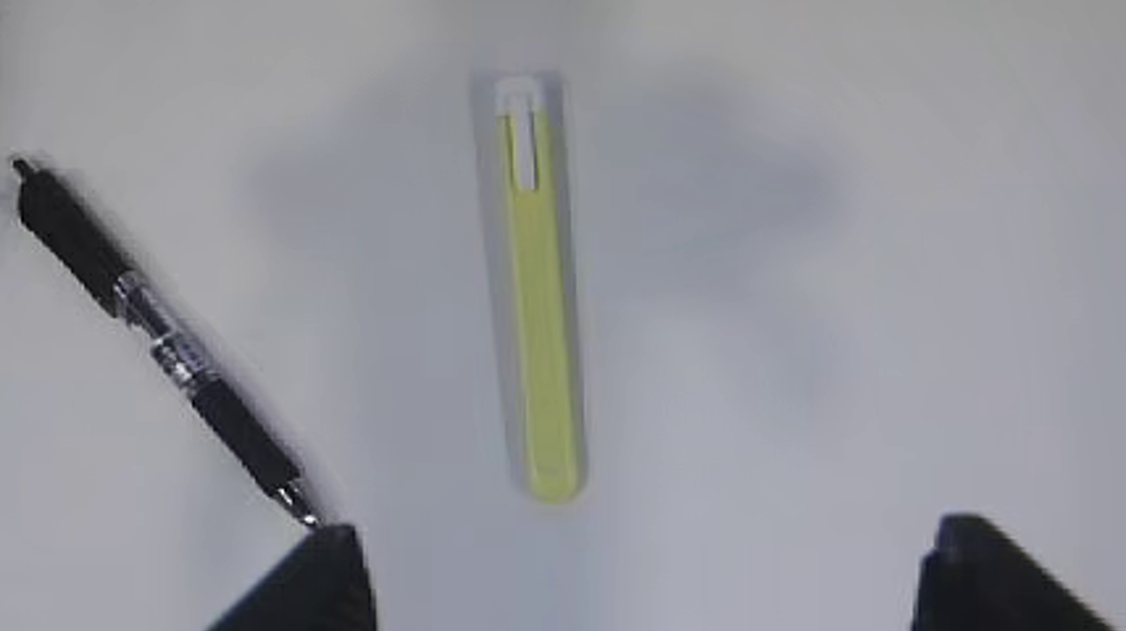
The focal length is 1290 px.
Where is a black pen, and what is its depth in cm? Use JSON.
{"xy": [48, 206], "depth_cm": 39.4}
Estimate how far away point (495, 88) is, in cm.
40.1
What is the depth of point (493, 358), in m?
0.389
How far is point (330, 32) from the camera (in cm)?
40.7
